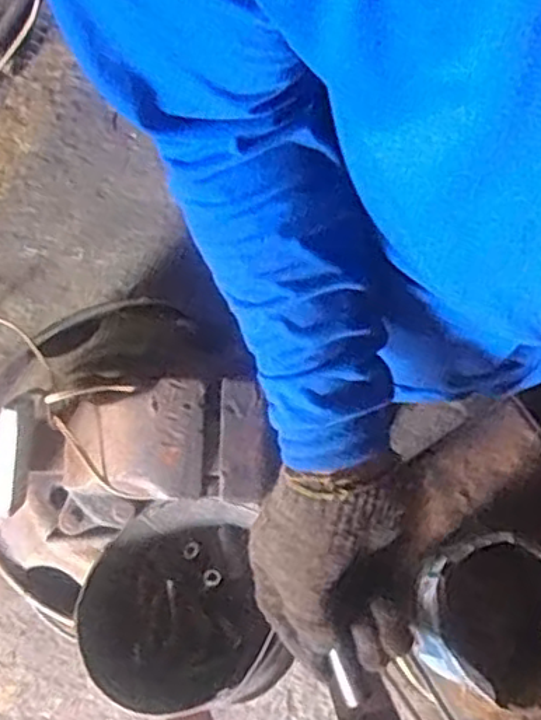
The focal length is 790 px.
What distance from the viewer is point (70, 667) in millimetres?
1362

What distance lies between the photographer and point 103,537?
3.689 ft

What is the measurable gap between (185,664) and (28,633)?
49.4 centimetres

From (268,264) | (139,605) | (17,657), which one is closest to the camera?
(268,264)

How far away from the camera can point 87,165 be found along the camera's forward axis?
154.6 cm

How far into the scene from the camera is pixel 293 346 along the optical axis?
0.48 meters

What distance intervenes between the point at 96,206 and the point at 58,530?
2.210ft

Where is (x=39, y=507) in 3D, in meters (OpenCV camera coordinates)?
(-0.334, 0.213, 1.144)

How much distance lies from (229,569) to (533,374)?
0.56 m

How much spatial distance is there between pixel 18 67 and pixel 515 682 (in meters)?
1.42

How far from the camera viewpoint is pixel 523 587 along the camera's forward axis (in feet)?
3.48

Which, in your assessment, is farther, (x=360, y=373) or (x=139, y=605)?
(x=139, y=605)

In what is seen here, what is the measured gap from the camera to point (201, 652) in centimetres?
100.6

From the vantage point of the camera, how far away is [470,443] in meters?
1.10

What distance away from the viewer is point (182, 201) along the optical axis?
45.9 cm

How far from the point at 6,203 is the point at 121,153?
24.7cm

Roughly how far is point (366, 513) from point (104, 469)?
469mm

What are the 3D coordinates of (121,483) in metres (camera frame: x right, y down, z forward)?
(-0.163, 0.134, 0.860)

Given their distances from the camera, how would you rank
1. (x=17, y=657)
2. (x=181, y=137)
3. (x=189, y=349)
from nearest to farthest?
(x=181, y=137), (x=189, y=349), (x=17, y=657)

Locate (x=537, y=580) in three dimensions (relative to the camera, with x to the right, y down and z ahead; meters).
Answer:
(0.349, 0.288, 1.058)

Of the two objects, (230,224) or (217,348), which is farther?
(217,348)

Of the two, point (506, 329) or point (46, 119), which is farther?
point (46, 119)

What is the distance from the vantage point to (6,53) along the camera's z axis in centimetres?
157.0
